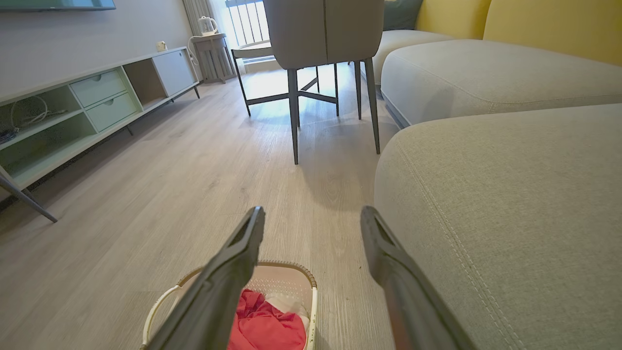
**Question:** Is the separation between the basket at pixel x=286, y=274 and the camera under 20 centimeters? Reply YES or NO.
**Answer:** NO.

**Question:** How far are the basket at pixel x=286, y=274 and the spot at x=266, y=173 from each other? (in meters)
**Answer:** 0.666 meters.

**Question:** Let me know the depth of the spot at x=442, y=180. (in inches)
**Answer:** 14.0 inches.

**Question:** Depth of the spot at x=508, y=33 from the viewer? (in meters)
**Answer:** 1.317 meters.

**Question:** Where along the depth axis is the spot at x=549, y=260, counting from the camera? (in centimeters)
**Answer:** 22.3 centimeters.

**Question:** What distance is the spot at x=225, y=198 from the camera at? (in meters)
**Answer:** 0.995 meters.

